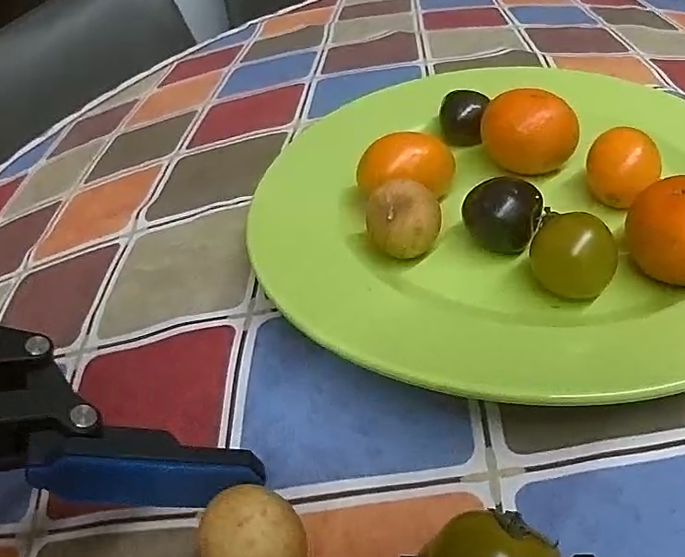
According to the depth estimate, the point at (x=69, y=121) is 46.6 centimetres from the camera.
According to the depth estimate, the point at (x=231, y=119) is 35.5 centimetres from the camera.
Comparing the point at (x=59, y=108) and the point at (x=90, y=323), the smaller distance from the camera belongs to the point at (x=90, y=323).
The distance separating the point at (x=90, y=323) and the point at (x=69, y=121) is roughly 32.5 centimetres.
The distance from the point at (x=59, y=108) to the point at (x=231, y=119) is 58.2 centimetres.
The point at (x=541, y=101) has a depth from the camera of 21.5 centimetres.
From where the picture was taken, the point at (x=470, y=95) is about 25.1 centimetres away.
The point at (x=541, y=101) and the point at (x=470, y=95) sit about 4.4 centimetres from each other.
